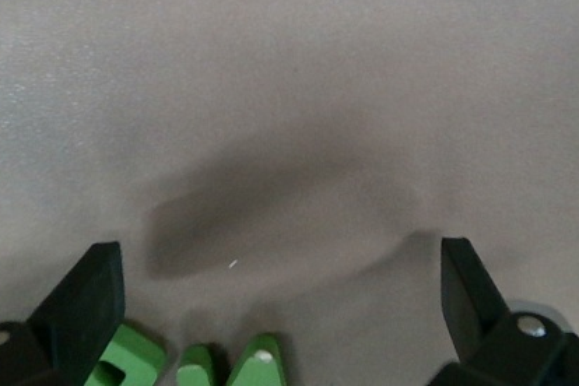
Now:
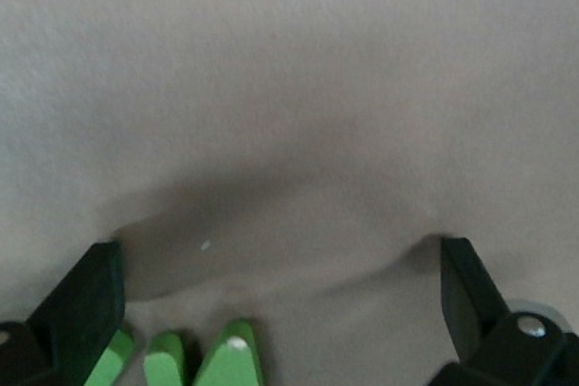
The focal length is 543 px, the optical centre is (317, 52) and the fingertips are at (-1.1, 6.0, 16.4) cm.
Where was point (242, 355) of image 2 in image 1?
[268, 367]
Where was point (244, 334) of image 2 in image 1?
[269, 348]
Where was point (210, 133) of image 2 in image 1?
[218, 134]
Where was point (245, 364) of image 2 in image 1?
[271, 375]
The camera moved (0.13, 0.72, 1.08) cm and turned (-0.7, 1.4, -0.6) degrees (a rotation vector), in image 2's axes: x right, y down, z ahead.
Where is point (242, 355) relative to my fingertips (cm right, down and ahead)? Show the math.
In image 1: (268, 367)
Lens distortion: small
With the camera's turn undone = (268, 367) rotated by (0.7, -1.4, 0.6) degrees = (252, 358)
Shift in x = 252 − 242 = 10 px
Pixels from centre = 252 − 317 = -65 px
Depth = (focal length × move right − pixels from centre × move ahead) / shift = (543 × 0.13 − (-65) × 1.08) / 10 = (70.59 − (-70.2)) / 10 = 140.79 / 10 = 14.1 cm
Right of the camera = (x − centre x) × depth / focal length = (242 − 317) × 14.1 / 543 = -1.9 cm
Down from the camera = (y − centre y) × depth / focal length = (355 − 52) × 14.1 / 543 = 7.9 cm
From the fingertips = (right, down, depth) − fingertips = (-1.9, 7.9, 14.1) − (-1.1, 6.0, 16.4) = (-0.8, 1.9, -2.3) cm
Is that point where the fingertips would close? maybe
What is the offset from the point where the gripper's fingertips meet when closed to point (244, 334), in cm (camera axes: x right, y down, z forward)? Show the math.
In image 1: (269, 348)
Lens distortion: small
With the camera's turn undone = (269, 348) rotated by (0.7, -1.4, 0.6) degrees = (253, 340)
Shift in x = 253 − 244 = 9 px, too small to triangulate
Estimated depth ≈ 14.7 cm
Right of the camera = (x − centre x) × depth / focal length = (244 − 317) × 14.7 / 543 = -2.0 cm
Down from the camera = (y − centre y) × depth / focal length = (334 − 52) × 14.7 / 543 = 7.6 cm
From the fingertips = (right, down, depth) − fingertips = (-2.0, 7.6, 14.7) − (-1.1, 6.0, 16.4) = (-0.9, 1.6, -1.7) cm
Is that point where the fingertips would close? maybe
